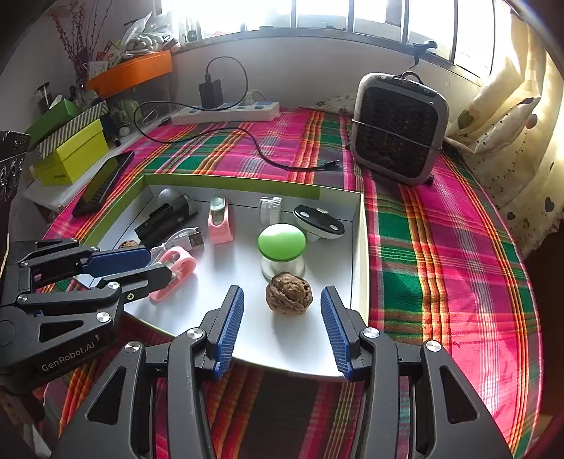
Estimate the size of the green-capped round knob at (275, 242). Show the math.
Actual size: about 3.3 cm
Opposite edges: (257, 242), (305, 242)
Apparent size = 305 - 257 = 48 px
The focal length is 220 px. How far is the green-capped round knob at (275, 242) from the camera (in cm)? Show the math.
Distance = focal length * actual size / apparent size = 220 * 3.3 / 48 = 15.1 cm
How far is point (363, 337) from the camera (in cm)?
7.4
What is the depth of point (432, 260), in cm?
16.8
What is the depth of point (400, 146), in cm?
21.1
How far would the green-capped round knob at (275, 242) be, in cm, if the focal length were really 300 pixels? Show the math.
Distance = focal length * actual size / apparent size = 300 * 3.3 / 48 = 20.6 cm
